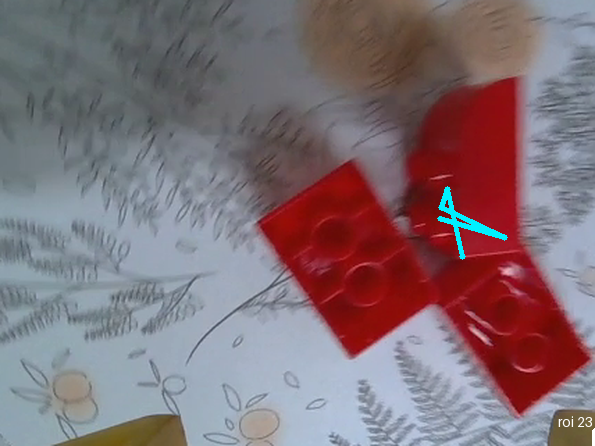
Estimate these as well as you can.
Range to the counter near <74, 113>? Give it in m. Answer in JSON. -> {"estimate_m": 0.157}
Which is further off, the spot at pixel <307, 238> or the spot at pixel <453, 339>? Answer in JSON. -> {"estimate": "spot at pixel <453, 339>"}
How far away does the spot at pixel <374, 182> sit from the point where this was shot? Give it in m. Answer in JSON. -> {"estimate_m": 0.168}
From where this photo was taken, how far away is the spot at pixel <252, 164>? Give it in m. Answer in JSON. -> {"estimate_m": 0.164}
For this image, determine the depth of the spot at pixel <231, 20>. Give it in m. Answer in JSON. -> {"estimate_m": 0.156}
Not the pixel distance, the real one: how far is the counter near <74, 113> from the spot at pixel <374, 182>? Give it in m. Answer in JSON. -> {"estimate_m": 0.088}
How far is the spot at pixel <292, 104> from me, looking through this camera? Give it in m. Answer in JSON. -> {"estimate_m": 0.162}
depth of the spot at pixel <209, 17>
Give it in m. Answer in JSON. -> {"estimate_m": 0.156}
